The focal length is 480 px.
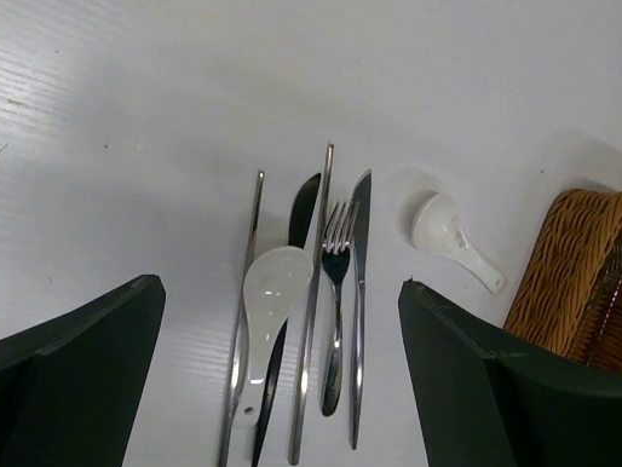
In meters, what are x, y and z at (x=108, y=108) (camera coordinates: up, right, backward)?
(0.066, -0.107, -0.245)

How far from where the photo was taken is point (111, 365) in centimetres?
11.2

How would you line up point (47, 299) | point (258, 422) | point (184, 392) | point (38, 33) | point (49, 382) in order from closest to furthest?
point (49, 382) → point (38, 33) → point (47, 299) → point (184, 392) → point (258, 422)

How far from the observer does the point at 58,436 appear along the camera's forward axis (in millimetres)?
87

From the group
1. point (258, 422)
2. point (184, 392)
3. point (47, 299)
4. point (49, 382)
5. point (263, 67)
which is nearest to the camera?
point (49, 382)

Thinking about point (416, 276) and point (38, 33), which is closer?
point (38, 33)

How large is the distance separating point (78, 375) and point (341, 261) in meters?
0.243

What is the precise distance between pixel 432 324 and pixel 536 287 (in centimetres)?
32.5

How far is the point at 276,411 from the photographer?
335 millimetres

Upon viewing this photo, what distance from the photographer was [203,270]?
0.288 meters

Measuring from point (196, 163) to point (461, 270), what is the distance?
22.6 centimetres

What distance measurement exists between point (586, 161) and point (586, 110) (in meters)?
0.044

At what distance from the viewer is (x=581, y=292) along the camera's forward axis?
353 mm

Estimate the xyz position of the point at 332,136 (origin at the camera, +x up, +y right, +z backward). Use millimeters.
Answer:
(62, 13, -305)

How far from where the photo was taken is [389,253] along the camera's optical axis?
0.346 meters

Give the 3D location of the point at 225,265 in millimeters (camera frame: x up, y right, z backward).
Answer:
(-20, -53, -294)

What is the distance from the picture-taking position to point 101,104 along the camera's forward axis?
0.799 feet

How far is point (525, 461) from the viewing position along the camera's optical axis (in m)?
0.069

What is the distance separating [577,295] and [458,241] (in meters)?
0.095

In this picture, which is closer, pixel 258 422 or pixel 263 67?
pixel 263 67

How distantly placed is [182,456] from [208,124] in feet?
0.710

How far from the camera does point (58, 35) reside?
0.229m

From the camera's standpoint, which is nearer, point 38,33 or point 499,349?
point 499,349
